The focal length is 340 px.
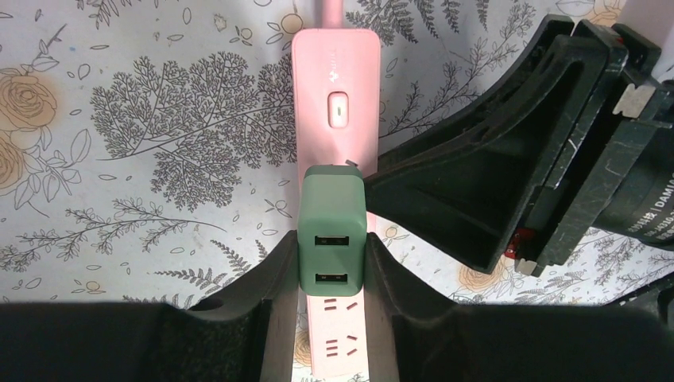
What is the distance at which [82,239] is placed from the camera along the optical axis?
0.671 feet

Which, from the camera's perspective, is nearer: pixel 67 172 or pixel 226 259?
pixel 67 172

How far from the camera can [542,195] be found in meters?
0.14

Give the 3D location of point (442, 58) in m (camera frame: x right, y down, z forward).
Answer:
(0.061, -0.081, 0.201)

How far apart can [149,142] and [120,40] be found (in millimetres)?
52

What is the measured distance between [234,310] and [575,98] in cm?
11.9

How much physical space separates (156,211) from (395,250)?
16.1cm

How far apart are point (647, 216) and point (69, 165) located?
27.4cm

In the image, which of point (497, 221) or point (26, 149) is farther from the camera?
point (26, 149)

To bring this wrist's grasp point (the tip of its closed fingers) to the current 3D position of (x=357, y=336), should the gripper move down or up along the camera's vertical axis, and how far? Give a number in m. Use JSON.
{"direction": "down", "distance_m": 0.079}

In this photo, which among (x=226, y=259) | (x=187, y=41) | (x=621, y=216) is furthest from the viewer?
(x=226, y=259)

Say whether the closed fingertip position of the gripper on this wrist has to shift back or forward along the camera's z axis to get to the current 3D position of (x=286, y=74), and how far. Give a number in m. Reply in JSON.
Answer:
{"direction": "forward", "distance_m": 0.040}

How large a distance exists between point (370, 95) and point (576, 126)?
0.09 m

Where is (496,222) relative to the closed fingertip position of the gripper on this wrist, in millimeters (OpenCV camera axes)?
(72, -7, 1)

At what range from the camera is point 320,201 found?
12.9 cm

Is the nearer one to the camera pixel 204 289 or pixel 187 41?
pixel 187 41

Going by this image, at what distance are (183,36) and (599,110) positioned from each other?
185 millimetres

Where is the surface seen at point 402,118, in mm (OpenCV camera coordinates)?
(39, -47, 211)

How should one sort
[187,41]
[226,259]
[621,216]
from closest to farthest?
[621,216] → [187,41] → [226,259]

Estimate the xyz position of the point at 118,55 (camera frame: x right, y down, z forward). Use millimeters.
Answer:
(-112, -71, 172)

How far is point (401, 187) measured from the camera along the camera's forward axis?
16.9cm

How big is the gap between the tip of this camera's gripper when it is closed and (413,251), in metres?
0.12

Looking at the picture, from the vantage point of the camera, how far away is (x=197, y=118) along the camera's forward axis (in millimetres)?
190

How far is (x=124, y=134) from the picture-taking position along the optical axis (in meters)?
0.19

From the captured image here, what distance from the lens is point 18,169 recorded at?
18.3 centimetres

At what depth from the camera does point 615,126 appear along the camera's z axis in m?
0.11

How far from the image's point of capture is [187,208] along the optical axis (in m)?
0.21
